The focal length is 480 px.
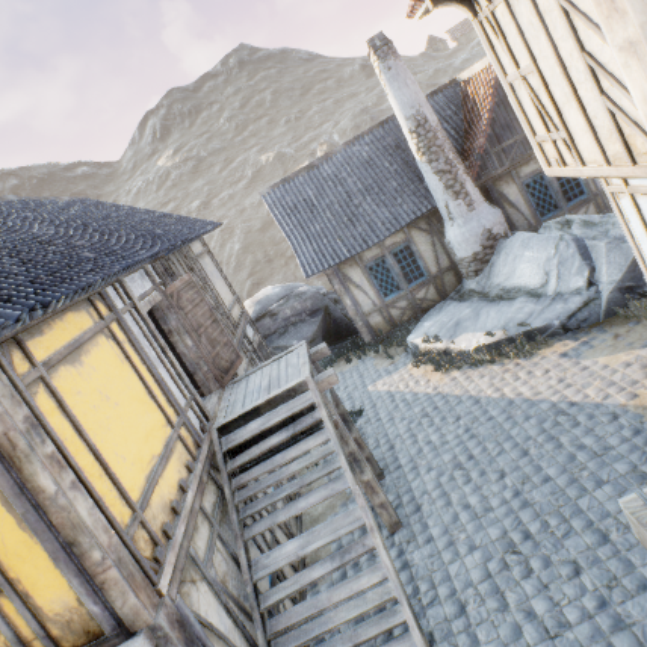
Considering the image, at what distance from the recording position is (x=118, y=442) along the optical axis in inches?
210

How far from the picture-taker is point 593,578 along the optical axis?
6.35 metres

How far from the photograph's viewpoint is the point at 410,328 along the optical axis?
50.6 feet

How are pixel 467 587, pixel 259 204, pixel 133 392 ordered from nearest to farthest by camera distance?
1. pixel 133 392
2. pixel 467 587
3. pixel 259 204

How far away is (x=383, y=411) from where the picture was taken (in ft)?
39.7

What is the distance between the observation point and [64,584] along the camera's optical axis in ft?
14.4

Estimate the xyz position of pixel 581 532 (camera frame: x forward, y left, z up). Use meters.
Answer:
(6.92, -3.29, -2.64)

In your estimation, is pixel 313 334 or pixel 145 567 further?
pixel 313 334

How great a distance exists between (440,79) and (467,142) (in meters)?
67.0

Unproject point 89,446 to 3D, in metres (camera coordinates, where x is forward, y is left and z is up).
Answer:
(4.80, 2.33, -1.20)

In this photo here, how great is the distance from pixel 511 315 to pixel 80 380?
10.0 m

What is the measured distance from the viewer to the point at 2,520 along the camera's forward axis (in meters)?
4.17

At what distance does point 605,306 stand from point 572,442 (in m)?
3.87

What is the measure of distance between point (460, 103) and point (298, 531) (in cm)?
1355

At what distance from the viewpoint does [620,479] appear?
288 inches

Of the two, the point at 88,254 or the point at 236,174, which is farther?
the point at 236,174

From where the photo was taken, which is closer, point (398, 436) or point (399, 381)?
point (398, 436)

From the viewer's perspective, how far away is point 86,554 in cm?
436

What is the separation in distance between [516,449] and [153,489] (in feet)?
20.0

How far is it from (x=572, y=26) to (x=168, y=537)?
6.65 meters

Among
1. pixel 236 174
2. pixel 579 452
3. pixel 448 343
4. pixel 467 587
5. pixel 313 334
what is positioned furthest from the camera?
pixel 236 174

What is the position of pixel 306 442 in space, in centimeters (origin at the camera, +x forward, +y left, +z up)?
(713, 28, -164)

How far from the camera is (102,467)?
4865mm
